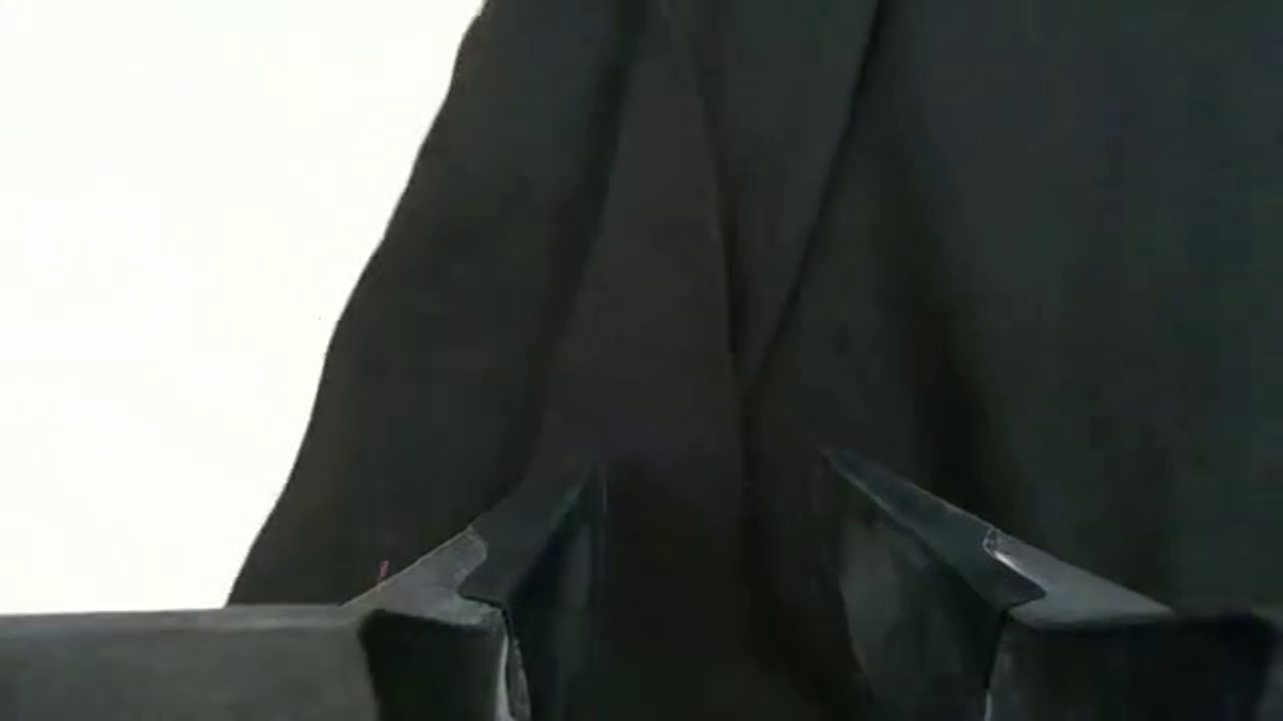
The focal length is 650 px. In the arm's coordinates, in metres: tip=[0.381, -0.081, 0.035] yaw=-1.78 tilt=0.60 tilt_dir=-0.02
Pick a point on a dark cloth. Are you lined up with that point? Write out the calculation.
Dark cloth: pixel (794, 227)
Spot straight below the gripper: (712, 487)
Offset right in the picture ≈ 0.019 m
Offset up in the picture ≈ 0.055 m
Picture right, in the arm's axes = (cos(yaw), sin(yaw)) = (cos(-1.78), sin(-1.78)) = (-0.208, -0.978)
Picture up, in the arm's axes = (-sin(yaw), cos(yaw)) = (0.978, -0.208)
Move = offset right · picture right + offset up · picture up = 0.019 · (-0.208, -0.978) + 0.055 · (0.978, -0.208) = (0.050, -0.030) m
Goal = tip + move = (0.381, -0.081) + (0.050, -0.030) = (0.431, -0.111) m
Distance to move = √(0.050² + (-0.030)²) = 0.058 m
Lined up (within 0.02 m)? 0.058 ≥ 0.02, so no
